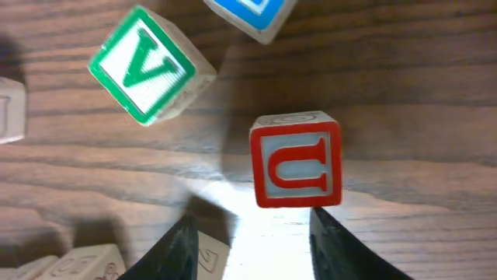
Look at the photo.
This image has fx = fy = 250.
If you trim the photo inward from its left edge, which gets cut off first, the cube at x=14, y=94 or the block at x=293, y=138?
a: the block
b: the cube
b
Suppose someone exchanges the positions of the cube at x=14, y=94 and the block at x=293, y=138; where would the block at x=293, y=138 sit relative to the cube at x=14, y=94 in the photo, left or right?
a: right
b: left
b
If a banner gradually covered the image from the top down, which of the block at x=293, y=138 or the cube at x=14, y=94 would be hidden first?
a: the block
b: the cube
b
